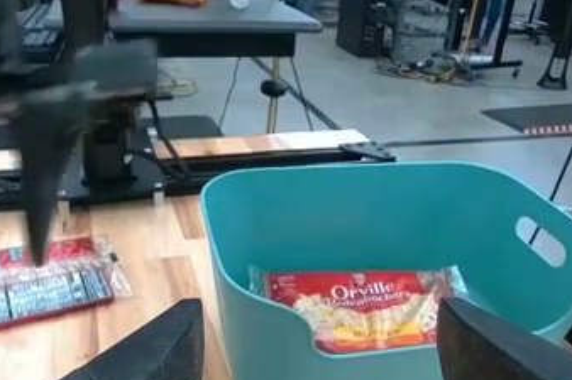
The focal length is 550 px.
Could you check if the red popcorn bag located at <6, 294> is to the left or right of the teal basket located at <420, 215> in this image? left
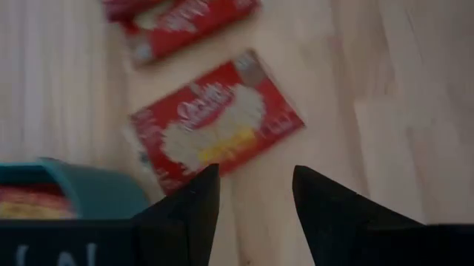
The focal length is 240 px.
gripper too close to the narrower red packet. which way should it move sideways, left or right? right
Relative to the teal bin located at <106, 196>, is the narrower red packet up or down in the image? up
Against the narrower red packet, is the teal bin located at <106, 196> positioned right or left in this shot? left
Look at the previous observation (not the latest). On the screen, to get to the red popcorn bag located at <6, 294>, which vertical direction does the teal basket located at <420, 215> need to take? down
